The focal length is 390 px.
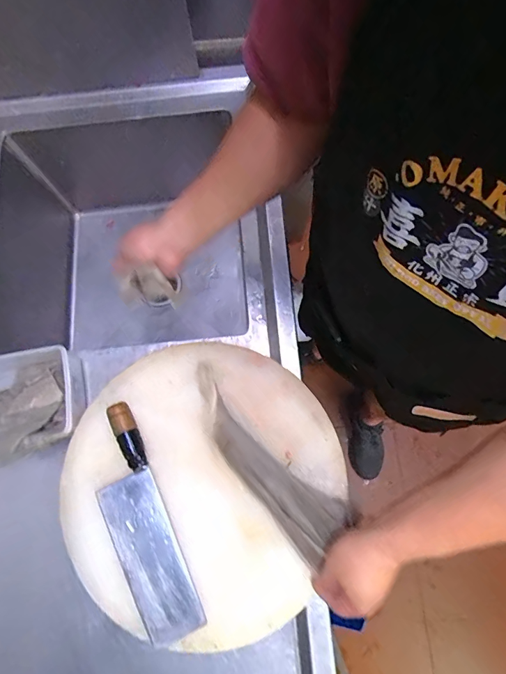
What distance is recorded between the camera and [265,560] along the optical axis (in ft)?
1.703

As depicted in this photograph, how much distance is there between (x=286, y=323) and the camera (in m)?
0.616

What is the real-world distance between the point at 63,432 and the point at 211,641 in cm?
33.0

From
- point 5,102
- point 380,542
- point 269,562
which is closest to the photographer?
point 380,542

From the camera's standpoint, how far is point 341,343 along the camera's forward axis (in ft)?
1.671

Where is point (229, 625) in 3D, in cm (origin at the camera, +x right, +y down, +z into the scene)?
(-2.9, 36.1, 48.3)

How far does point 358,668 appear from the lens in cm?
116.9

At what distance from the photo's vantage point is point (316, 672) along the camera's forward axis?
0.503m

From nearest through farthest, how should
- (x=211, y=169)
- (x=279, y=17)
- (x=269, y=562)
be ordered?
1. (x=279, y=17)
2. (x=211, y=169)
3. (x=269, y=562)

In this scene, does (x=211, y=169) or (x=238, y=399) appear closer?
(x=211, y=169)

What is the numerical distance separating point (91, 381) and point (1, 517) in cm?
23.0

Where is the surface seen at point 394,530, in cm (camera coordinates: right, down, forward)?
(14.0, 19.3, 38.4)

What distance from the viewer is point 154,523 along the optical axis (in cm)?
51.3

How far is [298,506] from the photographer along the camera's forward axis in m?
0.493

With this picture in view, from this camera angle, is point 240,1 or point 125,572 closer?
point 125,572

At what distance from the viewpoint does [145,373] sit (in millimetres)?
569

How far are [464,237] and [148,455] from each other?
0.465 meters

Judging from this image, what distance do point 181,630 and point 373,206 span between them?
1.762 ft

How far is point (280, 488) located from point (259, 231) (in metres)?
0.413

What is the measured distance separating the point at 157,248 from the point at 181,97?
412 millimetres

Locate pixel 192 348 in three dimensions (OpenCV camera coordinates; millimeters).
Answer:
(-88, 17, 568)

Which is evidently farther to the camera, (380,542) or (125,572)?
(125,572)

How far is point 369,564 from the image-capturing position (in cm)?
38.7
